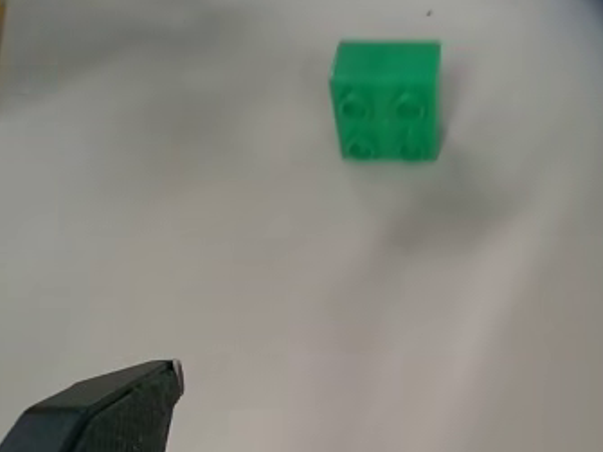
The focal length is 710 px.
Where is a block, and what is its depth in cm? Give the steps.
Location: (387, 99)
Edge pixels: (382, 159), (384, 42)
Size in pixels = √((384 - 382)² + (159 - 42)²) = 117 px
Real size ≈ 3.6 cm
Distance from the camera = focal length × real size / size in pixels = 710 × 3.6 / 117 = 21.8 cm
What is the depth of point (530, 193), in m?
0.223
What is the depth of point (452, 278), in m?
0.207
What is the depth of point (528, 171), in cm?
22.8
